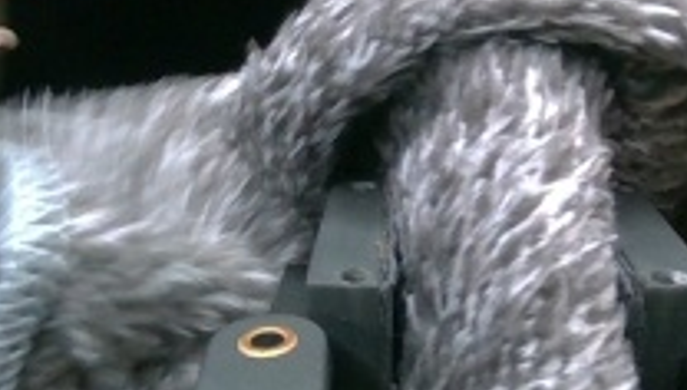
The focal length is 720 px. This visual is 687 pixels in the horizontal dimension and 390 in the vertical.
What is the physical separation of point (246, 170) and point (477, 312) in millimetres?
49

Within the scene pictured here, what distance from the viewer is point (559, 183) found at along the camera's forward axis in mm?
76

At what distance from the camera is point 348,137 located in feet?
0.313

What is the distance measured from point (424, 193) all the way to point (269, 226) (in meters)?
0.032

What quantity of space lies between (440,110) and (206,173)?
4.4 cm

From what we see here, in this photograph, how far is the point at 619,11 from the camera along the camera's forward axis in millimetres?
80

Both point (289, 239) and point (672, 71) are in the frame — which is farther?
point (289, 239)

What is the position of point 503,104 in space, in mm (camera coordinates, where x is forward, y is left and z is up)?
(80, -18, 10)

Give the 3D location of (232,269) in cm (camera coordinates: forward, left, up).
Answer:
(10.3, 1.5, -1.0)

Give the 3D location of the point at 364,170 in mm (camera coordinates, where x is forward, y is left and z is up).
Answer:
(97, -3, 3)

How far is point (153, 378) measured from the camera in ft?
0.350

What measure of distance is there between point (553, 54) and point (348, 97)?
0.084ft

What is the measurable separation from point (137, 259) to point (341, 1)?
0.046 m

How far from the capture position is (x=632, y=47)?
81mm

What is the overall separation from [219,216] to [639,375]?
64 mm

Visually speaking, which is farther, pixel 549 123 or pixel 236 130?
pixel 236 130

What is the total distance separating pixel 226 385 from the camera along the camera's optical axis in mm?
66

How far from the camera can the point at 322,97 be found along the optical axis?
0.304 feet

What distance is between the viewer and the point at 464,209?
78 mm

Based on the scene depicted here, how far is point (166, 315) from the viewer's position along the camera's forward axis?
0.104 m

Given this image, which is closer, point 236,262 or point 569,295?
point 569,295
